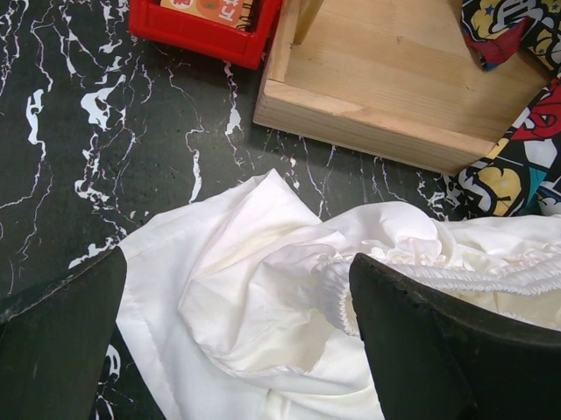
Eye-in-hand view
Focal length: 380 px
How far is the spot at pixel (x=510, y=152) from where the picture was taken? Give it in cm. 35.4cm
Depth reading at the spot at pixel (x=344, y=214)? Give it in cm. 32.3cm
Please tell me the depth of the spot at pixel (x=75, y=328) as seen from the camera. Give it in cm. 10.0cm
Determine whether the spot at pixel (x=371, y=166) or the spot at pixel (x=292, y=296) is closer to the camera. the spot at pixel (x=292, y=296)
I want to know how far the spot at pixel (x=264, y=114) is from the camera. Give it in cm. 33.9cm
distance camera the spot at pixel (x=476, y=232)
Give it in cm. 32.4cm
